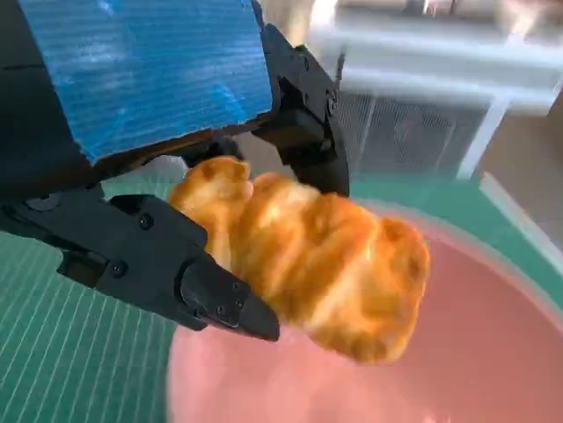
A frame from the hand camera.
Input: Estimate how far from the lens the spot at pixel (513, 302) is.
Output: 209 mm
Input: Estimate how far from the lens the spot at pixel (558, 263) is.
Output: 345 mm
Input: Estimate how far from the lens the spot at pixel (531, 211) is.
Output: 1620 mm
Input: Estimate how far from the lens the spot at pixel (540, 161) is.
Output: 1991 mm
Input: Estimate how far from the lens the spot at pixel (85, 238) is.
Output: 71 mm
Input: Estimate how far from the lens the spot at pixel (548, 122) is.
Output: 2423 mm
